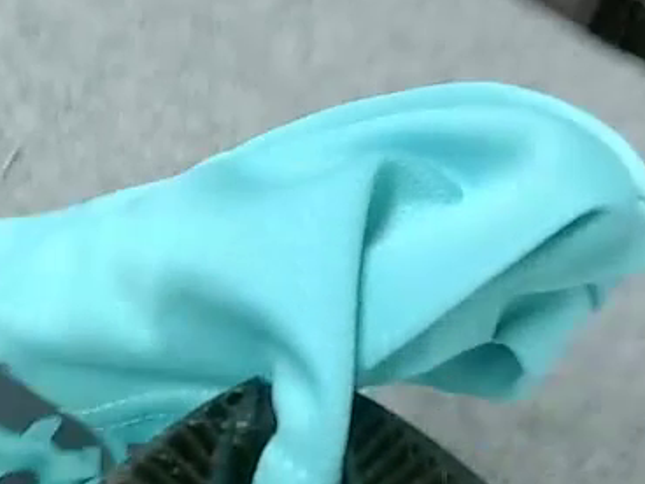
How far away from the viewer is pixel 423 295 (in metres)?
0.129

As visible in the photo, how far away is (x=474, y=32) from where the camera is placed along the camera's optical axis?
0.488 metres

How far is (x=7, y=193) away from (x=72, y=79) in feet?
0.237

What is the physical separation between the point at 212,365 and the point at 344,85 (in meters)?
0.333

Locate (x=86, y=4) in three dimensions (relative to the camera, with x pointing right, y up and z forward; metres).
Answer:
(-0.127, 0.128, 0.438)

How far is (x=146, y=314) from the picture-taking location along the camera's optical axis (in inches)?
5.52

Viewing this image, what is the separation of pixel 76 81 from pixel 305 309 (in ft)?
1.080

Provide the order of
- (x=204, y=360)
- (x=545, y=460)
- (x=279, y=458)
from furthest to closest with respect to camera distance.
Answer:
1. (x=545, y=460)
2. (x=204, y=360)
3. (x=279, y=458)

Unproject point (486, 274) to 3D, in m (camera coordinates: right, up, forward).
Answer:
(0.026, -0.005, 0.126)

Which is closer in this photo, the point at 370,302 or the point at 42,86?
the point at 370,302

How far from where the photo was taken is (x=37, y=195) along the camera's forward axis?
15.24 inches

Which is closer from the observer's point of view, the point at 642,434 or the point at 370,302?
the point at 370,302

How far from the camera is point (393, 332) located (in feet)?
0.425

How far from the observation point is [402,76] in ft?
1.522

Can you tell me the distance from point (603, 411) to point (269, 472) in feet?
1.074

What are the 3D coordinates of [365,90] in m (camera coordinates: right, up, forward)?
(0.024, 0.086, 0.455)

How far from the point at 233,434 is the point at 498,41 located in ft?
1.386

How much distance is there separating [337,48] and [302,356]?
362mm

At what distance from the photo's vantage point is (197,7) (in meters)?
0.453

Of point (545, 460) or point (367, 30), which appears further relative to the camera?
point (367, 30)

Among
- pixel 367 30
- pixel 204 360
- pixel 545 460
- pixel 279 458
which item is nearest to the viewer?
pixel 279 458

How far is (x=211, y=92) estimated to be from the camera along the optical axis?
17.06 inches

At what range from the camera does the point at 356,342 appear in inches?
5.15
